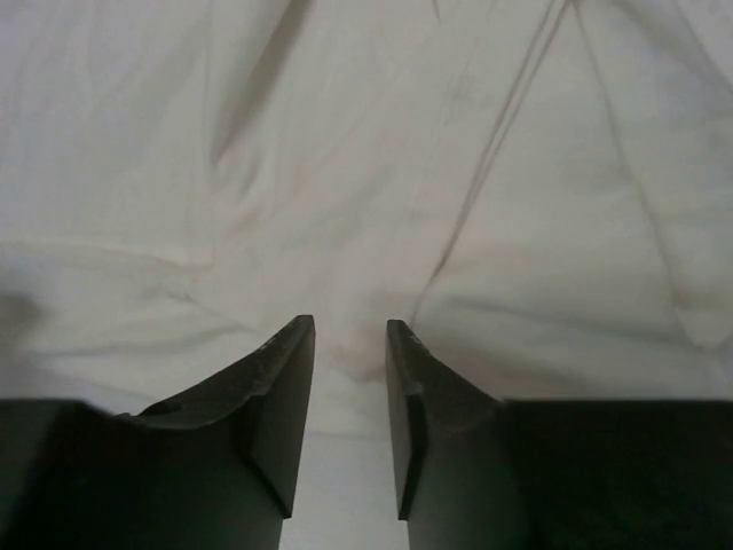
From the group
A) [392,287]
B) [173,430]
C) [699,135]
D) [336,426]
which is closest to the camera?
[173,430]

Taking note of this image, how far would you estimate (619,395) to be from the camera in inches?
6.04

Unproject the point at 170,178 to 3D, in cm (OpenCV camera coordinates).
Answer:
(-10.9, -5.7, 24.6)

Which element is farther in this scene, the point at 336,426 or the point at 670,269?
the point at 336,426

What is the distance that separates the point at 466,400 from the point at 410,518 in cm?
2.3

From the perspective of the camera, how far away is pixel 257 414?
0.08 m

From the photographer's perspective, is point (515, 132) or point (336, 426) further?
point (336, 426)

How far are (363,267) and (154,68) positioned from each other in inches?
6.47

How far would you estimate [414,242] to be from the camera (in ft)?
0.59

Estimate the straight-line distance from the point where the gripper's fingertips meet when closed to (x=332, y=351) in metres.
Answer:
0.06

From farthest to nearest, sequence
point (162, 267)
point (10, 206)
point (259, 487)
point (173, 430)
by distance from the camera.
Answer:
point (10, 206) → point (162, 267) → point (259, 487) → point (173, 430)

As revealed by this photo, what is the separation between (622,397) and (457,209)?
88 millimetres

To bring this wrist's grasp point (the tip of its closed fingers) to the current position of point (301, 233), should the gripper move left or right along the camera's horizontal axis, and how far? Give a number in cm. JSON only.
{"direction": "left", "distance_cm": 2.3}

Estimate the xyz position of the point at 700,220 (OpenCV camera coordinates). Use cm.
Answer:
(10.2, -1.9, 13.6)

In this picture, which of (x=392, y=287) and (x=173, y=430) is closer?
(x=173, y=430)

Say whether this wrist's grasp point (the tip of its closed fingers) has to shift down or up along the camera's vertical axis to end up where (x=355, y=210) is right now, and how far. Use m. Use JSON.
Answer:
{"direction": "up", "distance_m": 0.047}

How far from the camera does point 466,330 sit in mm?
174

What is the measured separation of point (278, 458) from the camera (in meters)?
0.10

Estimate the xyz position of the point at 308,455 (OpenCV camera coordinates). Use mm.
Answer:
(-30, 88, 228)

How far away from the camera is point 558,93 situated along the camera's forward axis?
0.15 meters

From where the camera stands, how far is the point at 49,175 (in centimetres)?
30.2

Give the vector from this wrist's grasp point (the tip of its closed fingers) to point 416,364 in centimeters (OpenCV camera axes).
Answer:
(1.8, 0.2, -4.7)

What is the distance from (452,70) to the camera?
16.4cm

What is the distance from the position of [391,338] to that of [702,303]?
0.330 ft

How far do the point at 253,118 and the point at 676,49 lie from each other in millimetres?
163

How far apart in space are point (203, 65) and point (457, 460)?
0.23 metres

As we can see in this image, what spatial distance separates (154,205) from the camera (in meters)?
0.26
